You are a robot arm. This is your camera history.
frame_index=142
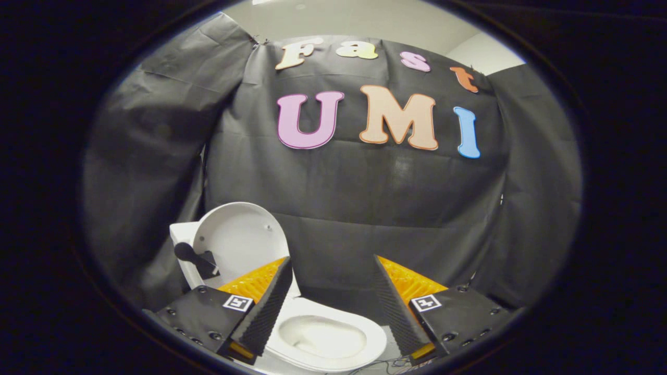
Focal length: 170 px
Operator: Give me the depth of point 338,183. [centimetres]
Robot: 67.4
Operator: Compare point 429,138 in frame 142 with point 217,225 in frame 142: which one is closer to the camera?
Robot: point 217,225 in frame 142
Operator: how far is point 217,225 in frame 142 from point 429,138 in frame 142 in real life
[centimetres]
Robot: 79.4
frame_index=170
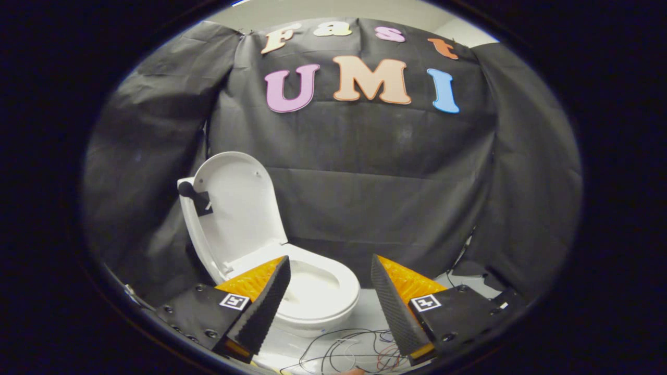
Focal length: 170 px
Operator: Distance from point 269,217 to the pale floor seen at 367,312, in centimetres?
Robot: 68.1
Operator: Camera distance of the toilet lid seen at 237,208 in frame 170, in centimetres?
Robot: 50.4
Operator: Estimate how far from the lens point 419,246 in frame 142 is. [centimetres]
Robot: 67.0
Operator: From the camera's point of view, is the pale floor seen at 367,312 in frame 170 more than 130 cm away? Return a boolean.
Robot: false
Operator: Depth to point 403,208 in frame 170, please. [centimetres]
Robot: 77.3
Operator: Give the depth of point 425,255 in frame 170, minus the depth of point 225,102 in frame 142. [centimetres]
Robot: 18.4
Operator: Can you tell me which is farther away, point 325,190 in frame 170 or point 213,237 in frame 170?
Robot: point 325,190 in frame 170
